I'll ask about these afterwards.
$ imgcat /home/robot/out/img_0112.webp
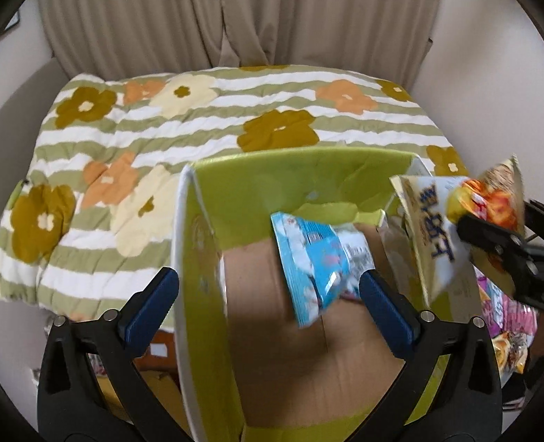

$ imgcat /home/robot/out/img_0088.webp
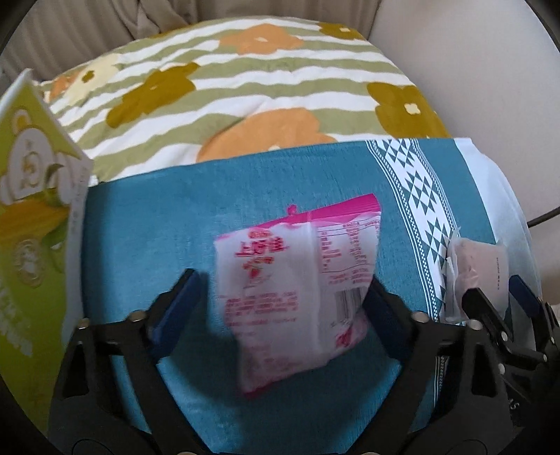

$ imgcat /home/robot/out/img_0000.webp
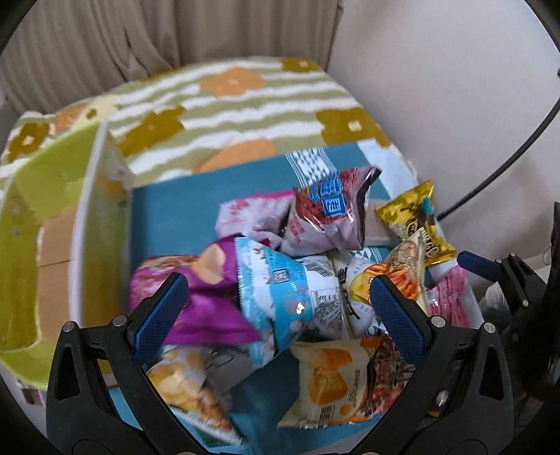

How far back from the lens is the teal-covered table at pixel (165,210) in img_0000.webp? 27.1 cm
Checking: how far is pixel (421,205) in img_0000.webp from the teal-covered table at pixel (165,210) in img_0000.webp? 33.3 cm
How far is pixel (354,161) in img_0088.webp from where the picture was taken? 16.8 cm
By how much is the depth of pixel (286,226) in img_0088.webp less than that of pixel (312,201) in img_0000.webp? 9.4 cm
